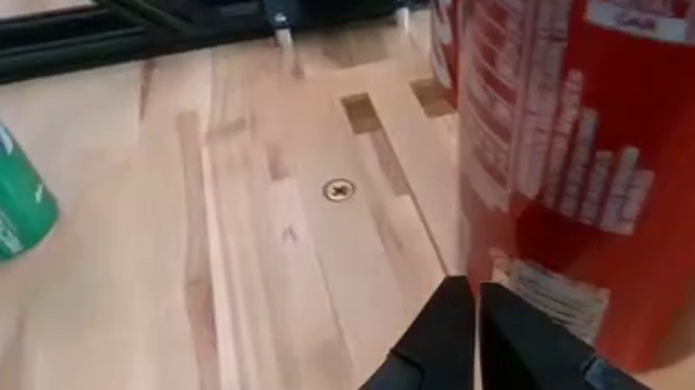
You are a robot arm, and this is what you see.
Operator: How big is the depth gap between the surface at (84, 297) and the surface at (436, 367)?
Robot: 11.8 inches
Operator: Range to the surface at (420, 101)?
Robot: 7.7 inches
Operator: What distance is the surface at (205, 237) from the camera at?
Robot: 15.4 inches
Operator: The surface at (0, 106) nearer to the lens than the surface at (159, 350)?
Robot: no
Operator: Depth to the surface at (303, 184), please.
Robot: 16.2 inches
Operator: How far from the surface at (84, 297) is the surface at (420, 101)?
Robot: 10.4 inches
